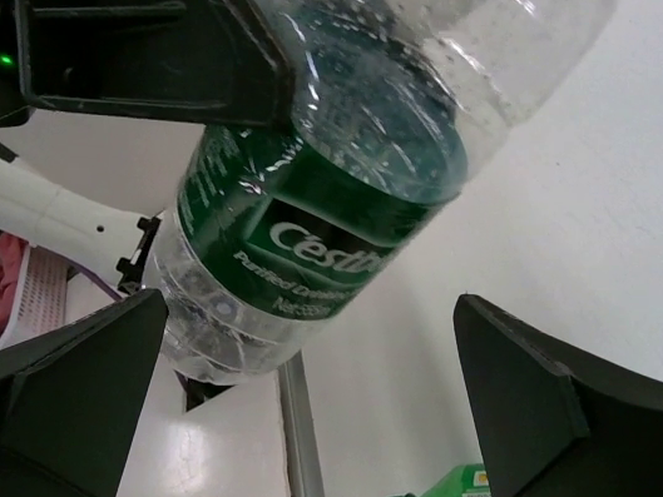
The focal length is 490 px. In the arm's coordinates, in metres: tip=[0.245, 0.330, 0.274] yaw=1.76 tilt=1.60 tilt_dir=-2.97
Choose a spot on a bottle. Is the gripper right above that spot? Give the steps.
Bottle: at (341, 184)
Spot straight below the gripper: (308, 307)
Error right in the picture ≈ 0.034 m
Error up in the picture ≈ 0.001 m
Picture right, in the arm's axes = (cos(yaw), sin(yaw)) = (cos(1.76), sin(1.76)) = (-0.188, 0.982)
Picture up, in the arm's axes = (-sin(yaw), cos(yaw)) = (-0.982, -0.188)
Move = error right × picture right + error up × picture up = 0.034 × (-0.188, 0.982) + 0.001 × (-0.982, -0.188) = (-0.007, 0.033) m
New position = tip + move = (0.245, 0.330) + (-0.007, 0.033) = (0.238, 0.363) m
Length of the move = √((-0.007)² + 0.033²) = 0.034 m
Lined up (within 0.02 m)? 0.034 ≥ 0.02, so no
